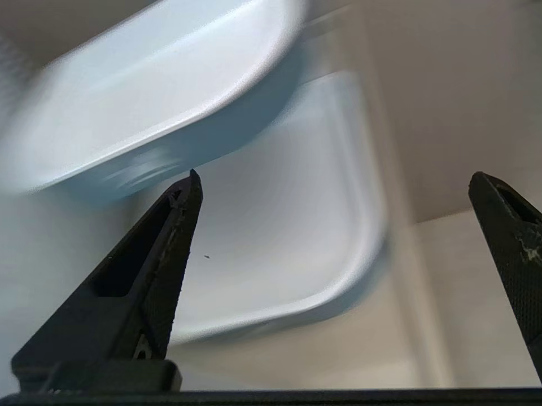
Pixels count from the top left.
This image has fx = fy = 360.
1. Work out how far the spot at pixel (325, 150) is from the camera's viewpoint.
~56.1 cm
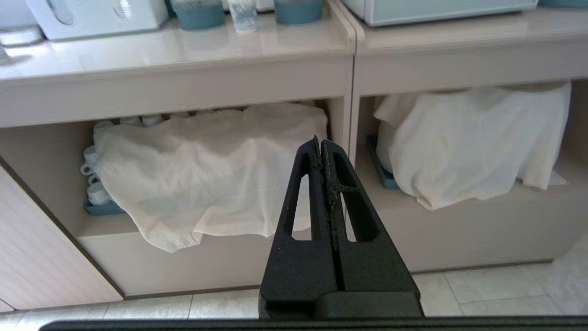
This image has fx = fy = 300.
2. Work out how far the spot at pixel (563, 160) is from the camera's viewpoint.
~100.3 cm
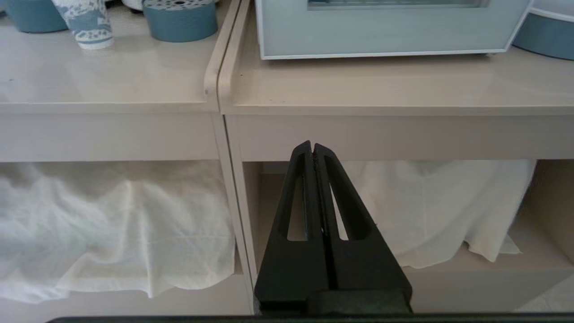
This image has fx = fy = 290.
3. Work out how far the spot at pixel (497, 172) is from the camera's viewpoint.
~59.5 cm
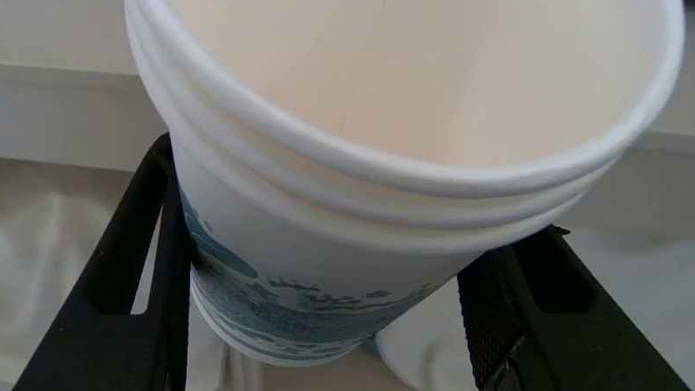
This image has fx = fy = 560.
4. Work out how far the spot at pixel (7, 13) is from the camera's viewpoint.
~42.1 cm
